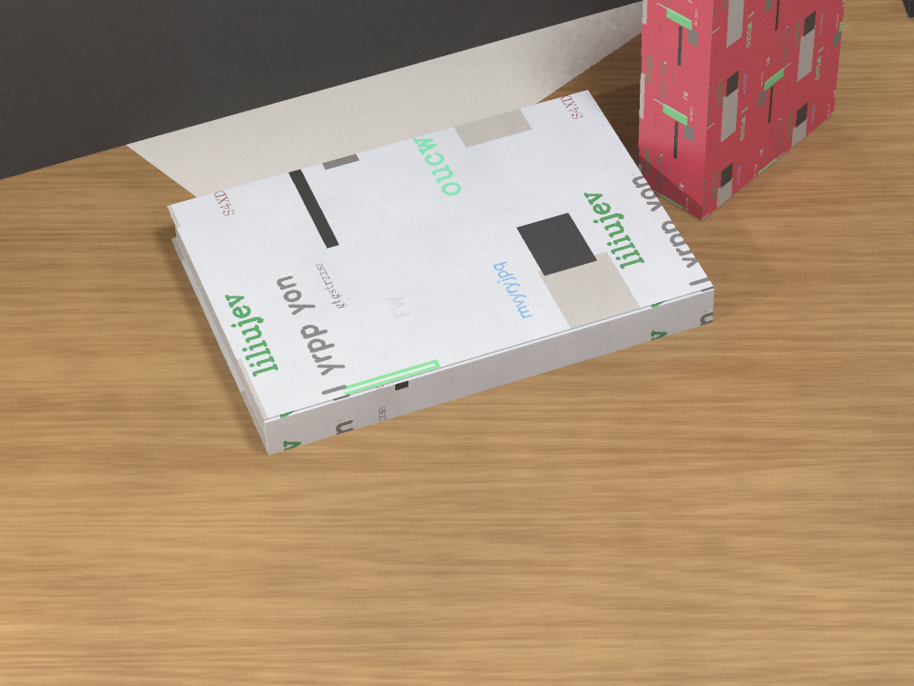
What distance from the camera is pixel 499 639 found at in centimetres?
102.9

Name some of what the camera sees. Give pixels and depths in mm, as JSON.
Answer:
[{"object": "book", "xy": [435, 269], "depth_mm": 1136}]

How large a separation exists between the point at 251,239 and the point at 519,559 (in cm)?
19.1

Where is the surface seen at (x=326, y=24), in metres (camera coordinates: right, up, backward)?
(-0.057, 0.140, -1.218)

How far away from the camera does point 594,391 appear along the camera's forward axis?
1.114 m

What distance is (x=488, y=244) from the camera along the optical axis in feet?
3.756

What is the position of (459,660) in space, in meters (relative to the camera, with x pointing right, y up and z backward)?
(0.001, -0.117, -1.023)

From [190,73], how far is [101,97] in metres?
0.041

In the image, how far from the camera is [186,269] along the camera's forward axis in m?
1.166

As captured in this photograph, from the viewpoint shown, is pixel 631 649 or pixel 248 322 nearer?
pixel 631 649

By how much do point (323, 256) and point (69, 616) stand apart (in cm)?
19.3

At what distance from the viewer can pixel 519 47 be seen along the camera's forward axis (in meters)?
1.261

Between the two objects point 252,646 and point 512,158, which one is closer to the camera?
point 252,646

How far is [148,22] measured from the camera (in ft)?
3.871

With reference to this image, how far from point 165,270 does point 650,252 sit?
204 mm

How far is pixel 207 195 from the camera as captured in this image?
3.836 ft

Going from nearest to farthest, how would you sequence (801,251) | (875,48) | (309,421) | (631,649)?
(631,649), (309,421), (801,251), (875,48)

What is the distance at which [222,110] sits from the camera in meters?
1.229
